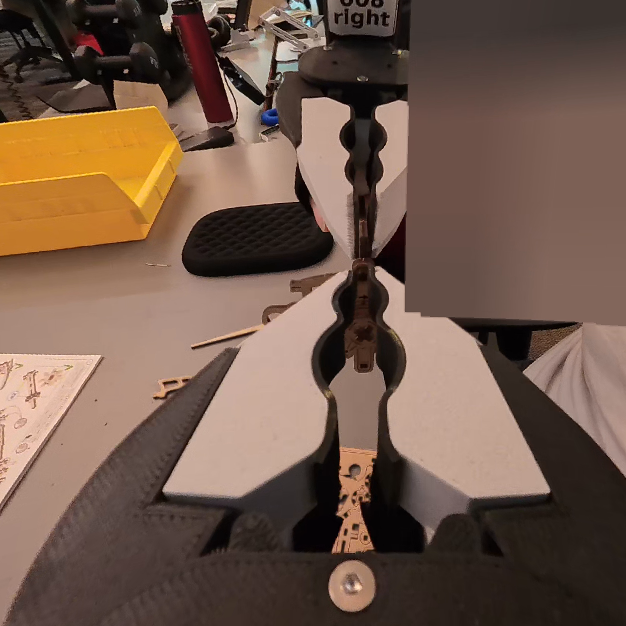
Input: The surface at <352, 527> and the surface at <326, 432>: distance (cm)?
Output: 23.3 cm.
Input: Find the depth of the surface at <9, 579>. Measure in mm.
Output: 299 mm.
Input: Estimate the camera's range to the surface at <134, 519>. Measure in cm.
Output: 6.6 cm.
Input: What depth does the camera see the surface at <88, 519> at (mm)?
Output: 67 mm.
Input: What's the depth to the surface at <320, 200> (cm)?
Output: 17.3 cm.
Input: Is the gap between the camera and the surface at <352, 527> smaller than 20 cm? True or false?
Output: False.
